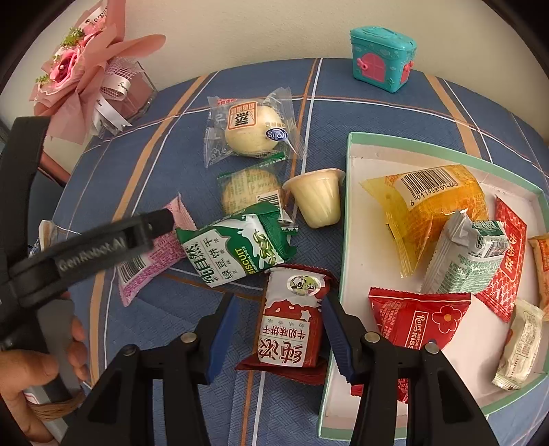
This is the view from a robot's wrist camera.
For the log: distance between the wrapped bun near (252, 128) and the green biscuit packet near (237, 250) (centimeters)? About 10.7 cm.
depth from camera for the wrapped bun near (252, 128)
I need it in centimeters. The camera is 16.3 cm from the wrapped bun near (252, 128).
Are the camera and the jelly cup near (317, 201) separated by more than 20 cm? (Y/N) N
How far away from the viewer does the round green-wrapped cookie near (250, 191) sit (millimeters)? 165 mm.
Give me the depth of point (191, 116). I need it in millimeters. That's 254 mm.
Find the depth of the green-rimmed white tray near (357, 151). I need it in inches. Maybe 6.6 in.
